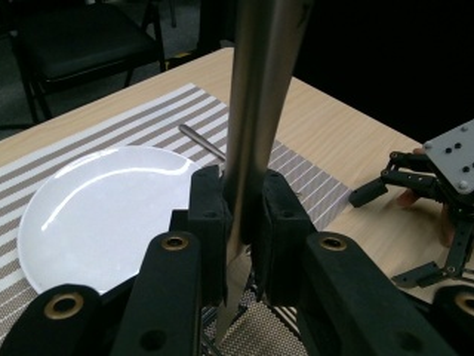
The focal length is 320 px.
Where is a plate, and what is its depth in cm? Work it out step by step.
Pixel: (98, 209)
Endpoints: (40, 292), (151, 147)
Apparent size = √((151 − 40)² + (292 − 147)²) = 183 px
Physical size ≈ 18.8 cm
Depth = focal length × physical size / apparent size = 320 × 18.8 / 183 = 32.9 cm
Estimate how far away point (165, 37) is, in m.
1.928
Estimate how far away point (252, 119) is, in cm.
6.8
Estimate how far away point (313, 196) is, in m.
0.371
